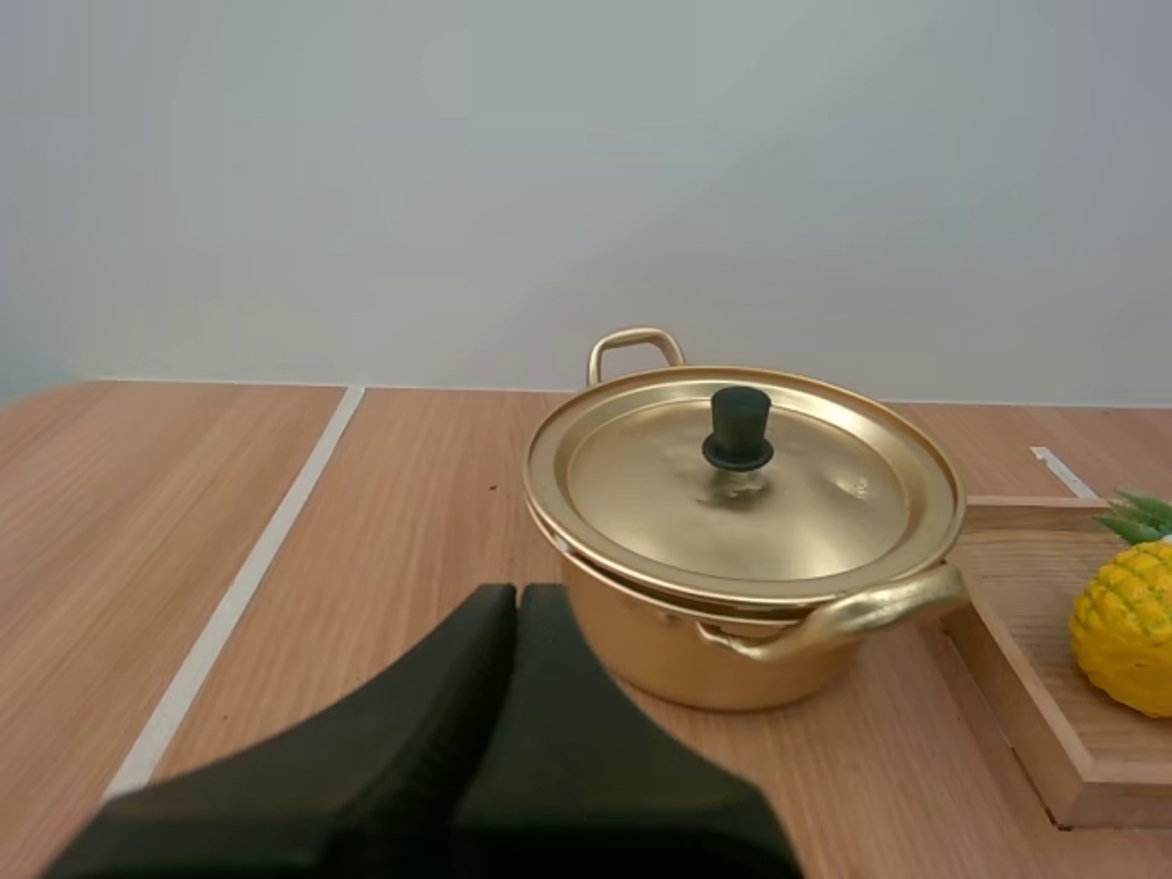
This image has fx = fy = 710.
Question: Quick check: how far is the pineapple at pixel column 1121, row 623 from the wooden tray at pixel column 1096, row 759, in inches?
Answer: approx. 2.0 in

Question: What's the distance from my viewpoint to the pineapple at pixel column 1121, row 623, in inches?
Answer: approx. 10.0 in

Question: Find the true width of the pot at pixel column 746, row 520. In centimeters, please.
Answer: approx. 15.8 cm

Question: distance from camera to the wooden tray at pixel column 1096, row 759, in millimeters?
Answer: approx. 253 mm

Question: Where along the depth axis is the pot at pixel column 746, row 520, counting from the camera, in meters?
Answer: approx. 0.257 m

